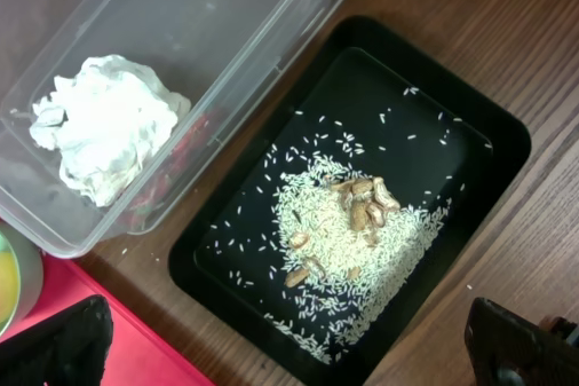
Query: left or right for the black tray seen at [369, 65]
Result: That's right.
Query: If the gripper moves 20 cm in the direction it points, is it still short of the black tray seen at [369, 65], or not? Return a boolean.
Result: True
